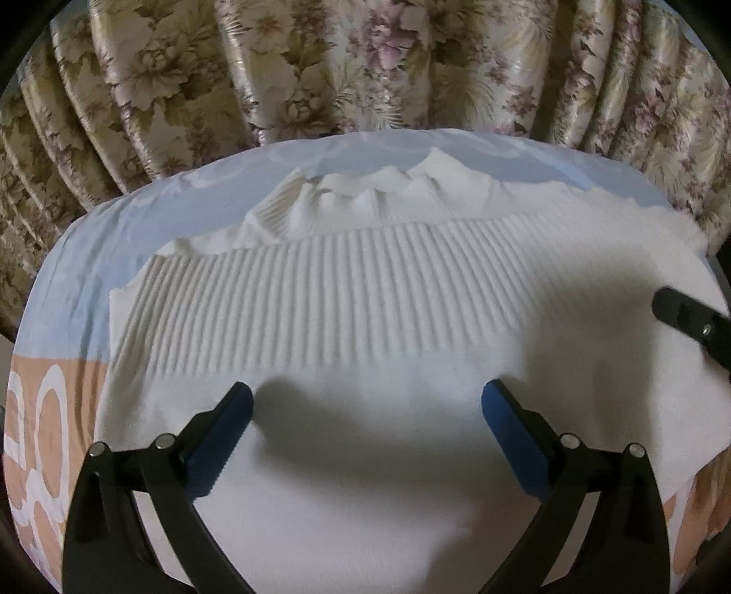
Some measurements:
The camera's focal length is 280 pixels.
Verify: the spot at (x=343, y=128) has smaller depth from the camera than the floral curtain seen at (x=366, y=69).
no

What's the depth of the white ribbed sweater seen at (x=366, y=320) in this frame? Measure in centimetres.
13.8 centimetres

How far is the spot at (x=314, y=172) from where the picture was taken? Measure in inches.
9.1 inches

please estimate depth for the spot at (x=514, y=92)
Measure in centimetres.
30.6 centimetres

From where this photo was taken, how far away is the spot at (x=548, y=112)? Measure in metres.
0.362 metres

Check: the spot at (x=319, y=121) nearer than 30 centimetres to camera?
no

